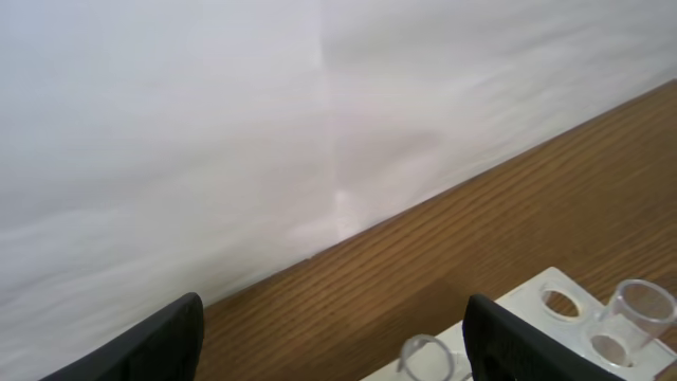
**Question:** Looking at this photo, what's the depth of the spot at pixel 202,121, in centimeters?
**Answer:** Maybe 20.2 centimeters.

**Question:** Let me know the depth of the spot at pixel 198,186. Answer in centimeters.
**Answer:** Estimated at 22.4 centimeters.

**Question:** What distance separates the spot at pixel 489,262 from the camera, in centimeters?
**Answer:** About 28.5 centimeters from the camera.

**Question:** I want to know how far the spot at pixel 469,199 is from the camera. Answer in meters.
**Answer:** I'd estimate 0.344 meters.

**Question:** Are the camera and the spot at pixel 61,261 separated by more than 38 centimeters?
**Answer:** no

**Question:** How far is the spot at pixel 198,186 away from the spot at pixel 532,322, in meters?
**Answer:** I'd say 0.200 meters.

